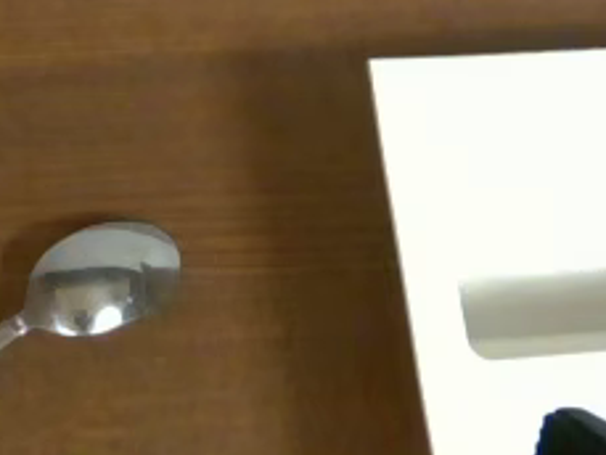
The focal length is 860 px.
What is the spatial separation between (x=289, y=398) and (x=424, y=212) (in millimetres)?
87

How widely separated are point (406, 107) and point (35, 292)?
0.507 ft

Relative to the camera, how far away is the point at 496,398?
0.30 m

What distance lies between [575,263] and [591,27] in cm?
11.5

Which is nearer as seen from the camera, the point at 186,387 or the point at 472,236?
the point at 186,387

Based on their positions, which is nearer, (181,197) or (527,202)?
(181,197)

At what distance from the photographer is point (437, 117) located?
32.8 cm

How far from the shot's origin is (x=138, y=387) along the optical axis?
32.6 cm

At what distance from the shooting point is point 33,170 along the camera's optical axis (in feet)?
1.13

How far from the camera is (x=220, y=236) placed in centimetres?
35.1

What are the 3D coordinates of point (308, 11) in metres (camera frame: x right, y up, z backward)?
(0.002, 0.099, -0.394)

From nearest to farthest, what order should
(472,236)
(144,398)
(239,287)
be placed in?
(144,398), (239,287), (472,236)

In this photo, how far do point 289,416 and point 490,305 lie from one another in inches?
3.62

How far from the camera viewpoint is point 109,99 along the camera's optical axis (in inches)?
14.29

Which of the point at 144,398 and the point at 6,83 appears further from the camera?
the point at 6,83

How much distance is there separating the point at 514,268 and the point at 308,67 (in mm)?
119

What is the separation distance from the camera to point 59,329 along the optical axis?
1.042ft

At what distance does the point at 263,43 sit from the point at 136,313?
137mm

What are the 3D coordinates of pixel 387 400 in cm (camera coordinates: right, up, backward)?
(3.0, -6.5, -34.2)

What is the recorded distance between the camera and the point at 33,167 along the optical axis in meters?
0.35

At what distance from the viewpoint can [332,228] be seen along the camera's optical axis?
36.1 centimetres

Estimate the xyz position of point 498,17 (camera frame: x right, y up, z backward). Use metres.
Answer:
(0.087, 0.097, -0.410)

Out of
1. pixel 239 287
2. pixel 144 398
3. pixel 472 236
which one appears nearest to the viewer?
pixel 144 398
